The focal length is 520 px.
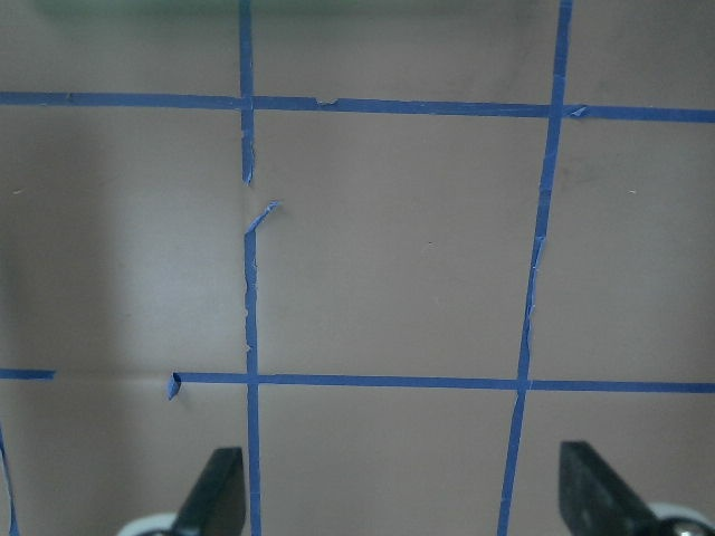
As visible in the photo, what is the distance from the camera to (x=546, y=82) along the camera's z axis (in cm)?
40.3

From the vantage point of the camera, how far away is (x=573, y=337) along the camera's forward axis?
0.459m

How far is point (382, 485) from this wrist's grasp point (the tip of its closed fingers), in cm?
36.6

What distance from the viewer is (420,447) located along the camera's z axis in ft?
1.592

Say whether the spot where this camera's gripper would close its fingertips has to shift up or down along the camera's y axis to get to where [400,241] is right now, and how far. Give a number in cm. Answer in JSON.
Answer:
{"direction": "up", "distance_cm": 8.1}

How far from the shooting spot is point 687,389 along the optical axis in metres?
0.474

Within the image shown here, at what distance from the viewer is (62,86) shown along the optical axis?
398 mm

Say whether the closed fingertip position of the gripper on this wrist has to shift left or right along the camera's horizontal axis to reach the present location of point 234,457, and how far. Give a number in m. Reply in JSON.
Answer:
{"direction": "left", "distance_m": 0.046}

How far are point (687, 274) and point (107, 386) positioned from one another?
0.519 m

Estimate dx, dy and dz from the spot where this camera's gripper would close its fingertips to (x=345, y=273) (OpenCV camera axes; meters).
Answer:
(-0.023, -0.055, 0.280)

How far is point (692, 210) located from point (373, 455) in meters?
0.350

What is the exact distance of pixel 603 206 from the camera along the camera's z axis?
1.408 ft

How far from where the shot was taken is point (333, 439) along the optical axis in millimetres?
482

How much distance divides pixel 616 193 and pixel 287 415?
13.51 inches

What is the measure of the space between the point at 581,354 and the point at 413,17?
318 mm

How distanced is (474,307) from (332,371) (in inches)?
5.41

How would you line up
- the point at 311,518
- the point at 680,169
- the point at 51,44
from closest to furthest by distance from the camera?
the point at 51,44, the point at 680,169, the point at 311,518

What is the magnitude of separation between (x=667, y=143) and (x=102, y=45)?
44.9 cm

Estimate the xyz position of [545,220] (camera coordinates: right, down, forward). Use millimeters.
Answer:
(155, -41, 432)

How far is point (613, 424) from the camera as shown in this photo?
482mm

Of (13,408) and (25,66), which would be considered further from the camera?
(13,408)

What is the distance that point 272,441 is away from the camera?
481mm

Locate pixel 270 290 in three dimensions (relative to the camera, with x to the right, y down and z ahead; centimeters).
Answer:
(-7.5, 1.8, 44.4)

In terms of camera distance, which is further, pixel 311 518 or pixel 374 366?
pixel 311 518

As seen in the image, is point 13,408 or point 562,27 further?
point 13,408

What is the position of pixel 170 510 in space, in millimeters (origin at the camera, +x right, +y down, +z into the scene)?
(-182, 233, 500)

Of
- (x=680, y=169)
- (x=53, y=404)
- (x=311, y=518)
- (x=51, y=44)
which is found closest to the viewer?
(x=51, y=44)
